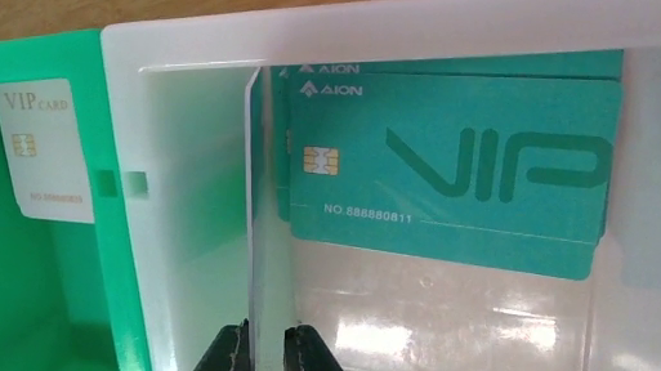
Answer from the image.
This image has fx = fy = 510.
The gripper's remaining advance to be level with the teal plastic card at pixel x=452, y=168 is 5.6 cm.
For the TCP to aim directly at the teal plastic card at pixel x=452, y=168, the required in-plane correction is 5.1 cm right and 1.2 cm up.
For the fingers to line up with the white VIP card at pixel x=38, y=116, the hand should shift 8.7 cm left.
Ignoring sideways offset, the white VIP card at pixel x=38, y=116 is ahead of the fingertips along the gripper's pointing direction by 10.9 cm.
